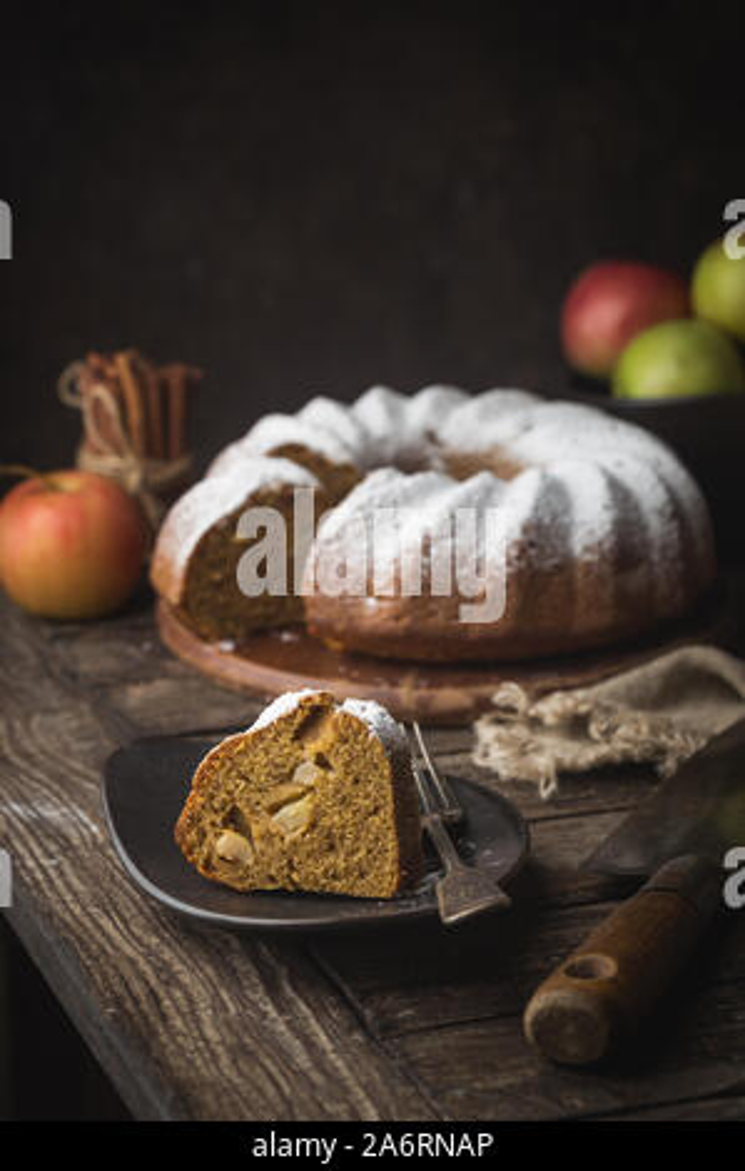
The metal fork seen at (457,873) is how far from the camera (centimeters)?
82.2 cm
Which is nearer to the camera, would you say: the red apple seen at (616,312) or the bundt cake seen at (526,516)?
the bundt cake
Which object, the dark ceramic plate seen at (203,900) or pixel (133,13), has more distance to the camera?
pixel (133,13)
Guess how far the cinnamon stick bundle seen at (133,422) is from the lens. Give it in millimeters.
1287 mm
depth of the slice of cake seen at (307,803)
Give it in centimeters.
83.7 cm
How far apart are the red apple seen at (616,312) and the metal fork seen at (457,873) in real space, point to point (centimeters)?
51.2 cm
